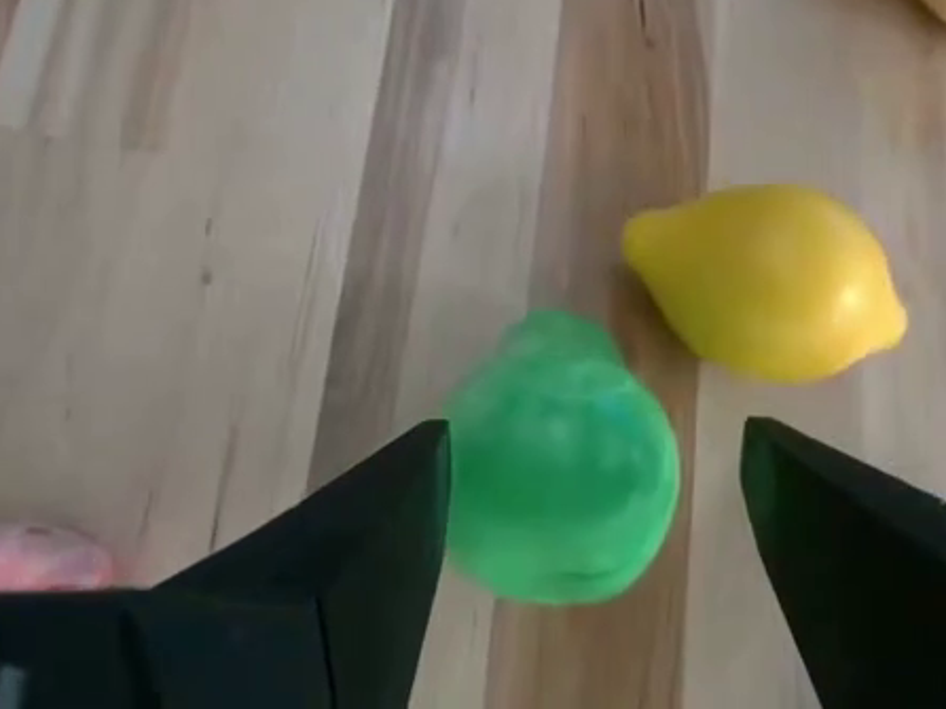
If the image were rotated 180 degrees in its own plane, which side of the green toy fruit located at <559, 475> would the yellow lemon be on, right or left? Left.
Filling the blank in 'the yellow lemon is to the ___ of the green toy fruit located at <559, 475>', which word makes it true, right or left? Right.
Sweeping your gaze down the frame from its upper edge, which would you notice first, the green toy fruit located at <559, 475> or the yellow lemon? The yellow lemon.
